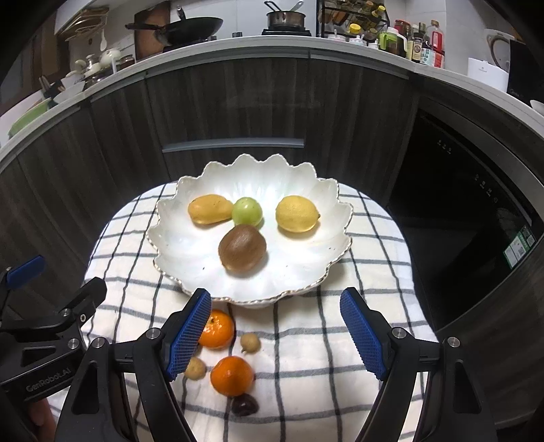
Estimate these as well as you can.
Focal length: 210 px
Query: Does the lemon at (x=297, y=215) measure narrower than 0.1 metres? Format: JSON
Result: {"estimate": true}
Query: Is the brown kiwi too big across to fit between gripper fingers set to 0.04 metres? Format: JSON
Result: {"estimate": true}
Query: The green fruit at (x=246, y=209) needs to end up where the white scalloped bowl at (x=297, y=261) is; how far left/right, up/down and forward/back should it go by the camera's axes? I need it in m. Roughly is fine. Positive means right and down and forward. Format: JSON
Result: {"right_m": 0.07, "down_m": 0.07, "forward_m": -0.02}
